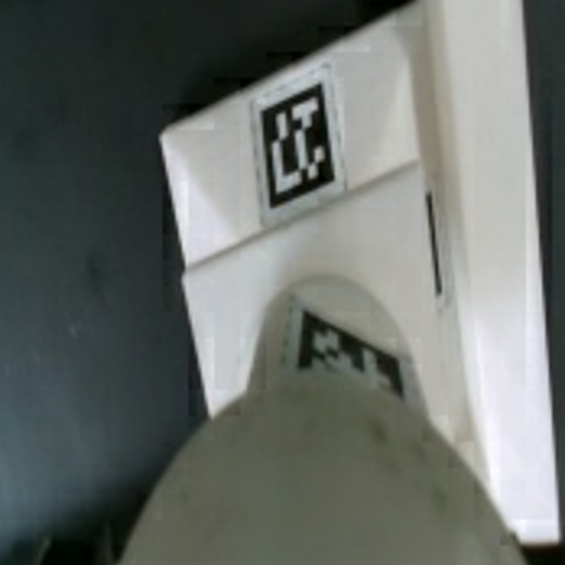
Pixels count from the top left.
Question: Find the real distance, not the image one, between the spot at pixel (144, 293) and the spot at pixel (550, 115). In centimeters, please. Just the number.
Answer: 14.4

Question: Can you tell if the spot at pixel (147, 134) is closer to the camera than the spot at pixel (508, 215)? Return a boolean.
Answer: False

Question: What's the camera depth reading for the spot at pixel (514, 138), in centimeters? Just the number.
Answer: 14.4

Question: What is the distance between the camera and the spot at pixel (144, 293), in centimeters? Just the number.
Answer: 18.6

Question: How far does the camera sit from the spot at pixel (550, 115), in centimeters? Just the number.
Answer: 17.5

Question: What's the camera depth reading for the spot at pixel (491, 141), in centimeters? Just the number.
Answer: 14.5

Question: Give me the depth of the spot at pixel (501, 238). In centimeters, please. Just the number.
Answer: 14.9

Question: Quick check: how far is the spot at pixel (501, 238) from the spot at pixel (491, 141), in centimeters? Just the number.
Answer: 1.6

